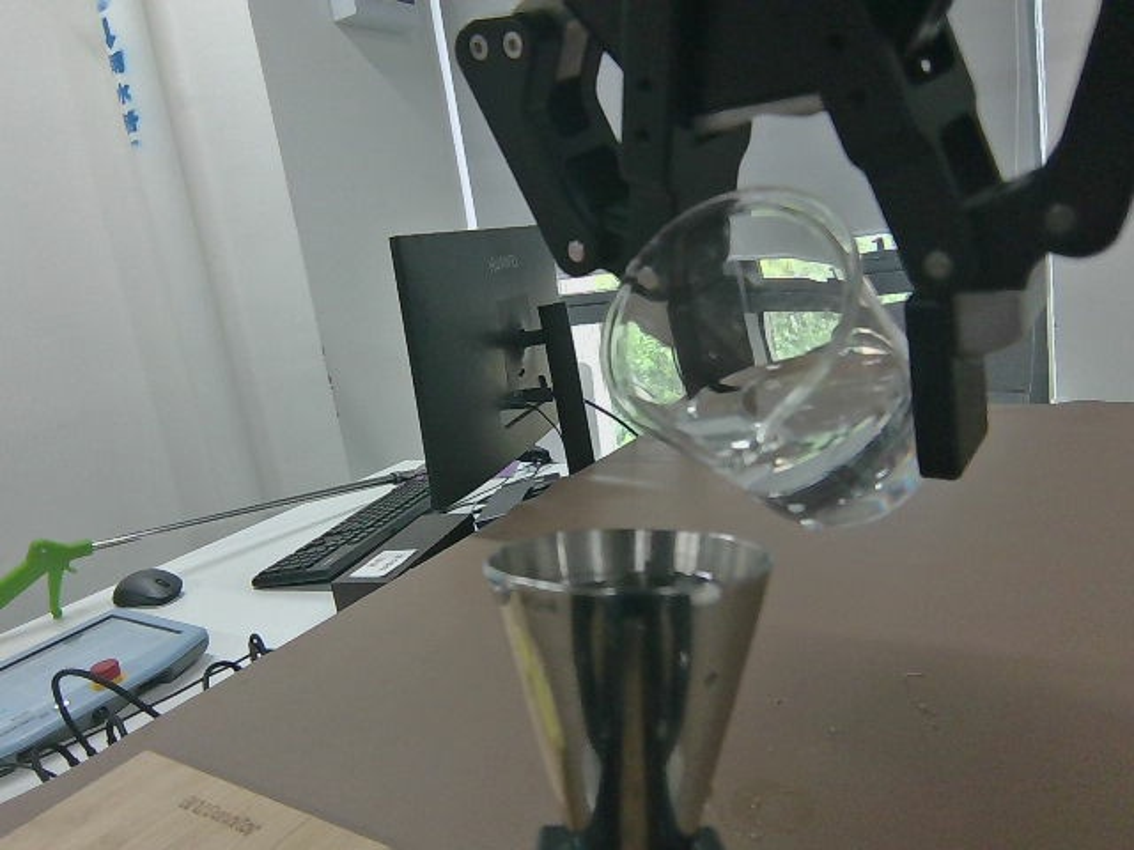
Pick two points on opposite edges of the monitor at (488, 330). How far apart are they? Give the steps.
Physical size ≈ 31.4 cm
Opposite edges: (472, 231), (510, 463)
Size in pixels = √((510 − 472)² + (463 − 231)²) = 235 px
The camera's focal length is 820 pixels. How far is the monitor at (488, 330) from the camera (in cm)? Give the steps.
Depth = focal length × physical size ÷ size in pixels = 820 × 31.4 ÷ 235 = 109.6 cm
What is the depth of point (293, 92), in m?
2.335
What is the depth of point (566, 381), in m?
1.158
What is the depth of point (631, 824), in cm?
12.1
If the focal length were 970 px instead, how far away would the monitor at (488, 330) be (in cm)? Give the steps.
Depth = focal length × physical size ÷ size in pixels = 970 × 31.4 ÷ 235 = 129.6 cm
